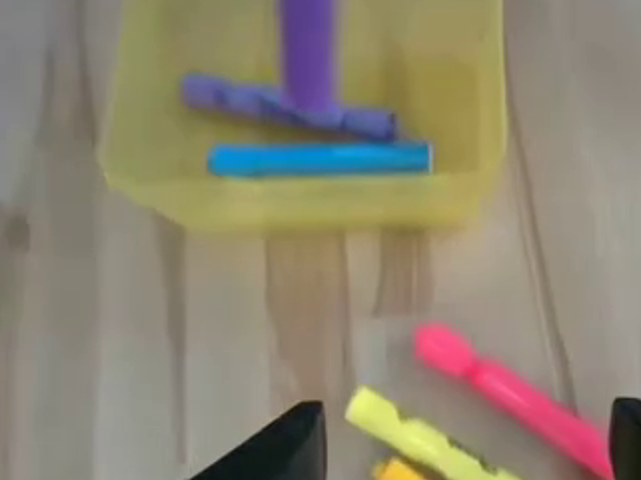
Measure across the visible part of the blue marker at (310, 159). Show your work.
Physical span ≈ 11.6 cm
Edge pixels: (210, 161), (430, 158)
Apparent span = √((430 - 210)² + (161 - 158)²) = 220 px
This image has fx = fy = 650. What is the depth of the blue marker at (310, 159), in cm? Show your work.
Depth = focal length · physical span / apparent span = 650 · 11.6 / 220 = 34.3 cm
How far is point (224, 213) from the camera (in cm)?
31.9
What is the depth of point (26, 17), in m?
0.41
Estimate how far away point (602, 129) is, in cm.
35.1
